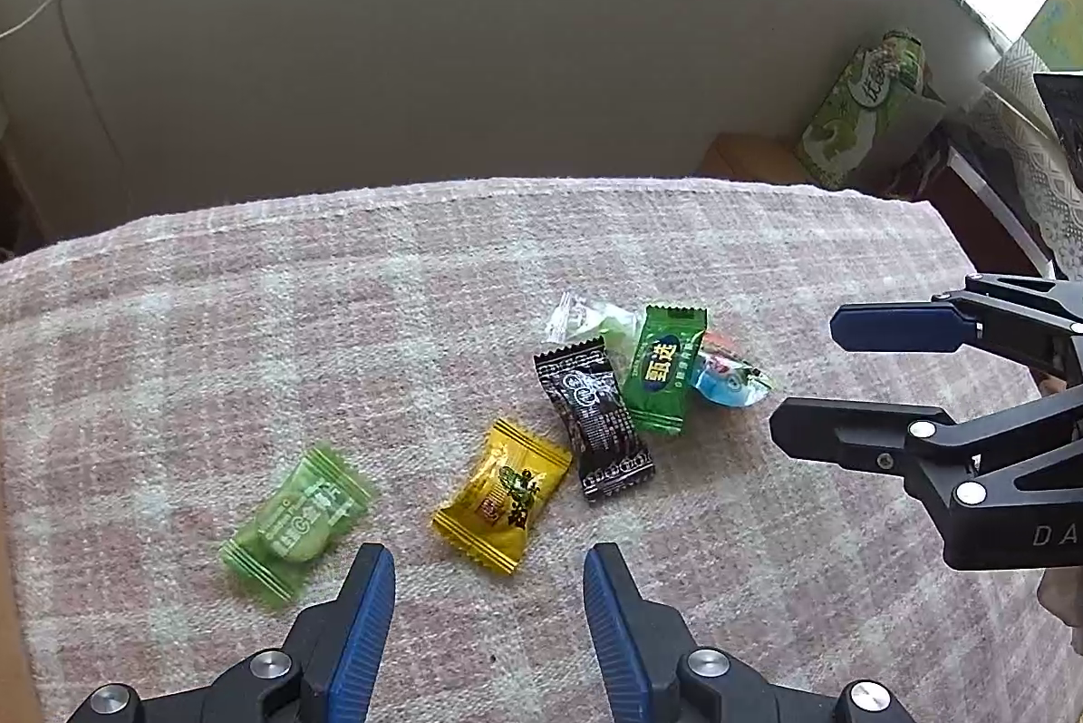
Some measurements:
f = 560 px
Looking from the camera, on which side of the light green candy located at x=297, y=522 would you find the black packet located at x=594, y=422, left or right?
(a) left
(b) right
b
Hit the pink checked cloth located at x=728, y=610 sideways toward the farthest side edge of the frame. Which way is that, left or right?
(a) left
(b) right
a
In normalised coordinates running from -1 at the left edge to +1 at the right edge, is the blue-and-red jelly cup's horizontal coordinate negative or positive?
(a) positive
(b) negative
a
If you sort the blue-and-red jelly cup and the light green candy located at x=297, y=522 by negative x ascending, which is at index 0, the light green candy located at x=297, y=522 or the blue-and-red jelly cup?
(a) the light green candy
(b) the blue-and-red jelly cup
b
If you crop this photo a little at a time from the bottom edge, which of the yellow packet located at x=503, y=504 or the blue-and-red jelly cup gets cut off first?
(a) the blue-and-red jelly cup
(b) the yellow packet
b
